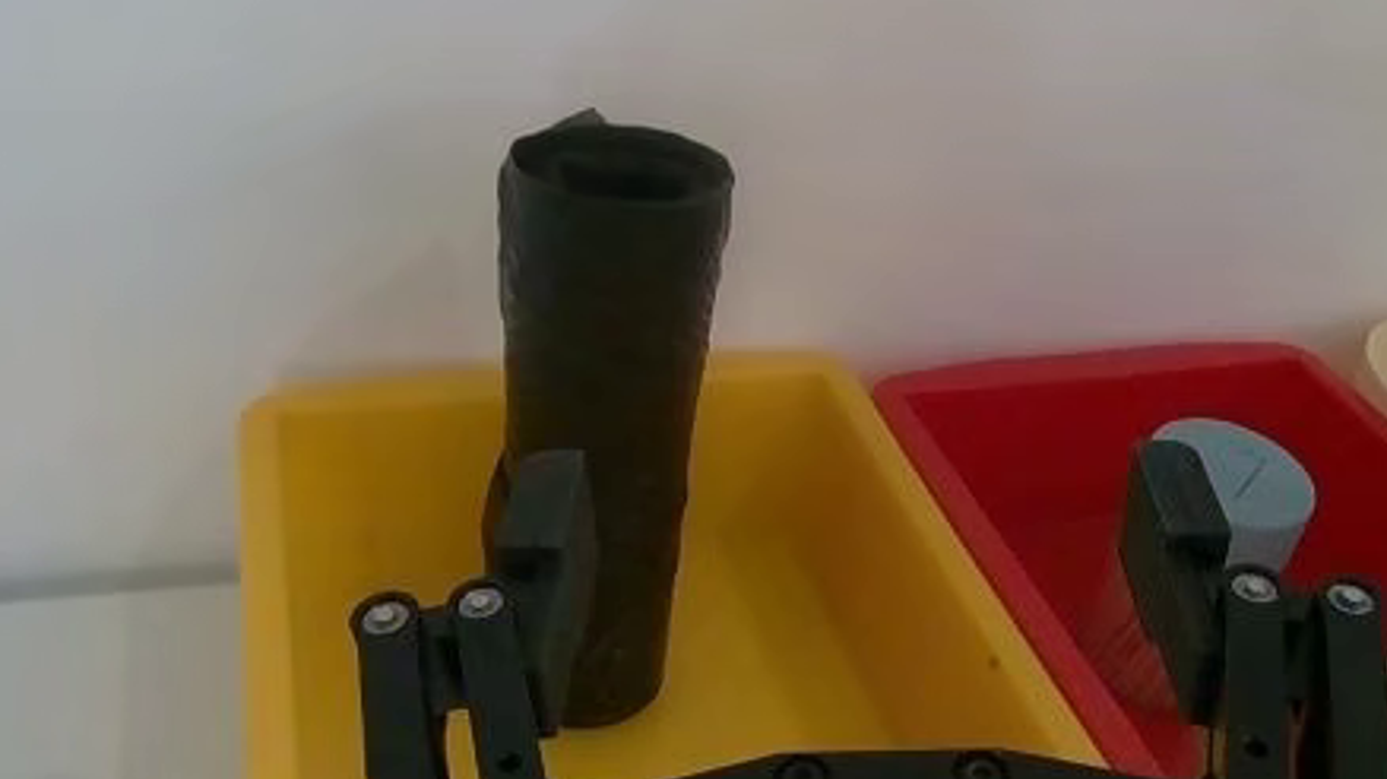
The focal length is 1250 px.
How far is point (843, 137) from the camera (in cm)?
38.3
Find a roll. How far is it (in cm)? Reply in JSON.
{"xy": [612, 406], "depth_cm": 30.0}
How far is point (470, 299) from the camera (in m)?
0.382
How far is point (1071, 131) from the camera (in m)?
0.400
